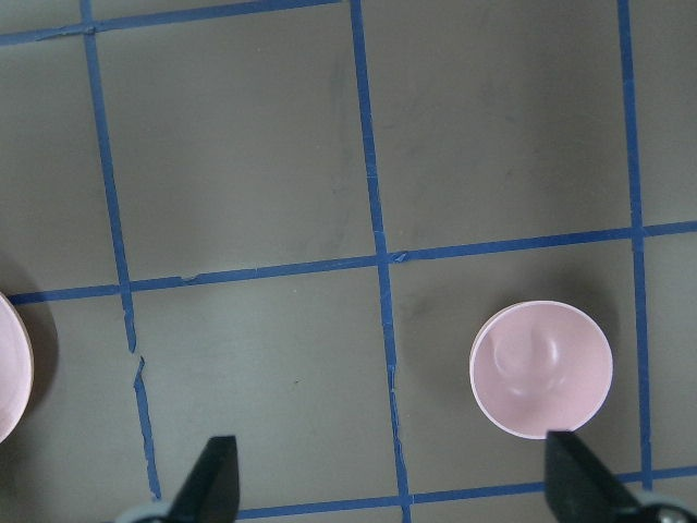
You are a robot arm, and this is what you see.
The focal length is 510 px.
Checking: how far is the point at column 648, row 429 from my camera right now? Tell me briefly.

The range from the camera to the point at column 648, row 429 is 47.7 cm.

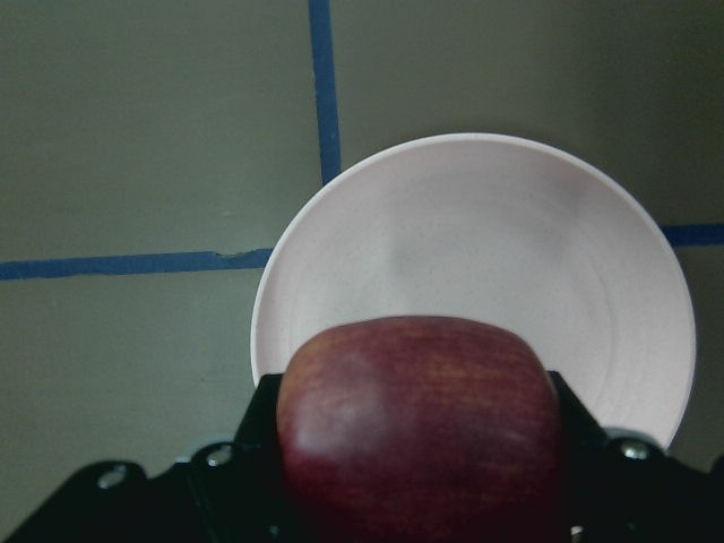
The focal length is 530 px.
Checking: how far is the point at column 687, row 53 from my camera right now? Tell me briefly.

The range from the camera to the point at column 687, row 53 is 23.4 cm.

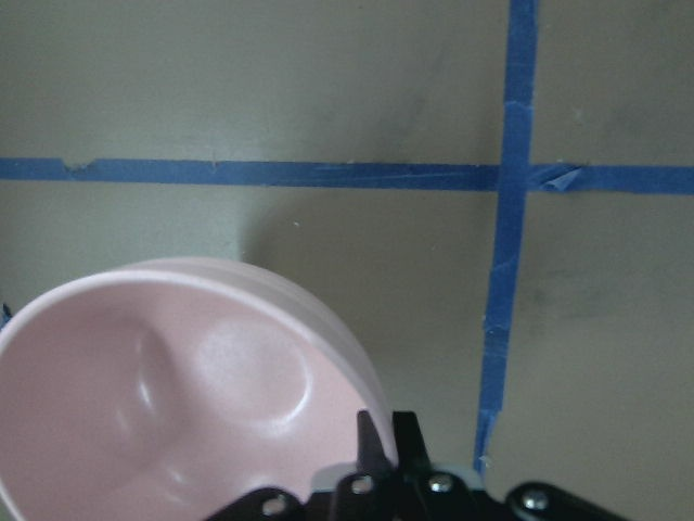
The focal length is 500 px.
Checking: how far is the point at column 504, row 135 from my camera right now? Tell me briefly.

The range from the camera to the point at column 504, row 135 is 17.8 cm.

